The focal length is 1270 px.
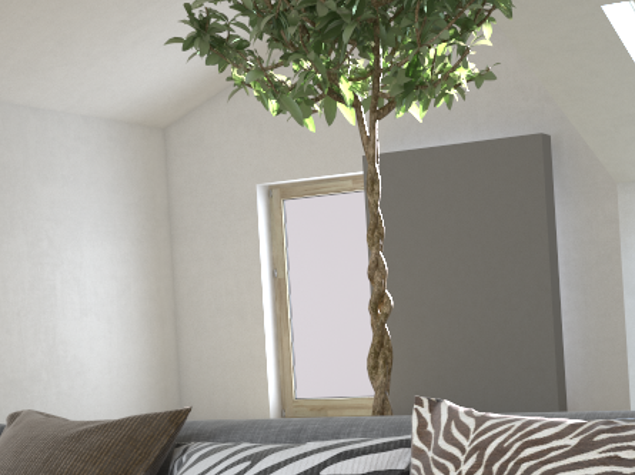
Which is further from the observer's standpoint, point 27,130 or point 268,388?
point 268,388

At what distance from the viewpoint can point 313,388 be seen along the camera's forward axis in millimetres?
11403

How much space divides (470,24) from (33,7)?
270 inches

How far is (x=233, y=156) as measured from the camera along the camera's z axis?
11672 mm

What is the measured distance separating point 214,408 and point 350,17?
30.7ft

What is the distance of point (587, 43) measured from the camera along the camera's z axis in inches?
281

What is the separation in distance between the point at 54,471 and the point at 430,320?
7.89m

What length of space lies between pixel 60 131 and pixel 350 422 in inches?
349

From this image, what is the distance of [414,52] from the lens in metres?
2.68

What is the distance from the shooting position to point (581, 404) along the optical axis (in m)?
9.83

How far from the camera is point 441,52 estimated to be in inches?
116

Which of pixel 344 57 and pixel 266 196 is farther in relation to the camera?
pixel 266 196

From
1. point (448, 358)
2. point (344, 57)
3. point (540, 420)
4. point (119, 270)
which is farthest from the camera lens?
point (119, 270)

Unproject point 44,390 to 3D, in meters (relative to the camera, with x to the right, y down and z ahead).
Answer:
(-2.19, 1.24, 10.47)

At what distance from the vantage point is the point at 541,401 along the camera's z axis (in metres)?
9.68

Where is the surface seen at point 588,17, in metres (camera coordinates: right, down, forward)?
(1.48, -1.20, 6.89)

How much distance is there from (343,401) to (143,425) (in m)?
8.82

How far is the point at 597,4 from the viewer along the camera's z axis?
6.77 meters

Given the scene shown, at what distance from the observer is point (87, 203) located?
1111 cm

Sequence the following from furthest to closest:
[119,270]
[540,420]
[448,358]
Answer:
[119,270]
[448,358]
[540,420]

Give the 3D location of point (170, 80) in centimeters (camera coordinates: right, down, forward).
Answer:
(-124, -134, 1115)

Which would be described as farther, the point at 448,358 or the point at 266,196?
the point at 266,196

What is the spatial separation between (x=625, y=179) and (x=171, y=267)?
4885 mm
